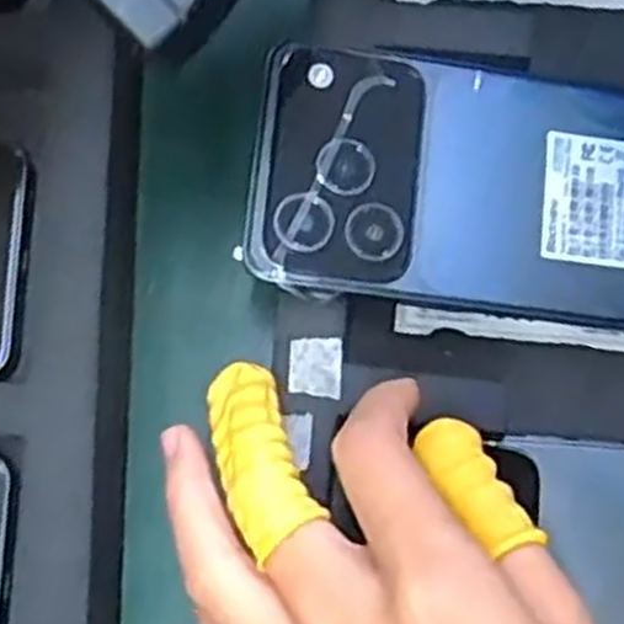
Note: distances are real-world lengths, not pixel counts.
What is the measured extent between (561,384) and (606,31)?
0.406 ft

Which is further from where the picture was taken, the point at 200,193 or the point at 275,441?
the point at 200,193

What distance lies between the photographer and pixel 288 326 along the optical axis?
0.943 feet

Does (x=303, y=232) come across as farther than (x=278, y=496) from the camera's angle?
Yes

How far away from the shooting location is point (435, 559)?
20.1 centimetres

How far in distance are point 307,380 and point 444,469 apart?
6.3 cm

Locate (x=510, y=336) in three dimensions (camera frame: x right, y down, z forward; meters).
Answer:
(0.063, 0.008, 0.306)

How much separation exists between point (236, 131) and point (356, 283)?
76 millimetres

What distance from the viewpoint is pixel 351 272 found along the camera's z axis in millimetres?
280

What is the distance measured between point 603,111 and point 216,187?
0.417 ft

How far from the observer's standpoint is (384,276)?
0.280 m

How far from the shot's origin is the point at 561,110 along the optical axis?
0.301 m

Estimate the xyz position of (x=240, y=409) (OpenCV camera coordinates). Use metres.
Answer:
(-0.018, 0.025, 0.249)

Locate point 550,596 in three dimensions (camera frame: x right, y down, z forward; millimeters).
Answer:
(53, 63, 214)

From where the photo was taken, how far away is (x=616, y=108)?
0.996 ft

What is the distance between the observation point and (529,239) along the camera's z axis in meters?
0.291

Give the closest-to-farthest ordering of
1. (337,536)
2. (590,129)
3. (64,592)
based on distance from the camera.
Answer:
(337,536) < (64,592) < (590,129)

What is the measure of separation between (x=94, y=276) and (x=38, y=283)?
2.0cm

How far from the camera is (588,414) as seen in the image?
295 mm

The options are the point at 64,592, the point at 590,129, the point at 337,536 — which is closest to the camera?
the point at 337,536

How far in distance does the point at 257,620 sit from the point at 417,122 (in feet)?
0.500

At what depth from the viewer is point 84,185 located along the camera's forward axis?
29.2cm

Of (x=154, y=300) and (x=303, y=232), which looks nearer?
(x=303, y=232)
